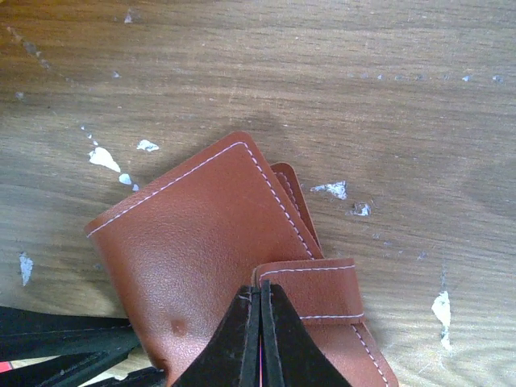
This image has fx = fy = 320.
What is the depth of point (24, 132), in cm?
12.7
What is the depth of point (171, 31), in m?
0.117
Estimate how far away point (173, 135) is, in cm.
12.1
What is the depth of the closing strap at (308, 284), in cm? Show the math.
Real size ≈ 2.0 cm
Opposite edges: (308, 261), (309, 324)
Apparent size = √((309 - 308)² + (324 - 261)²) = 63 px
Depth = focal length · real size / apparent size = 320 · 2.0 / 63 = 10.2 cm
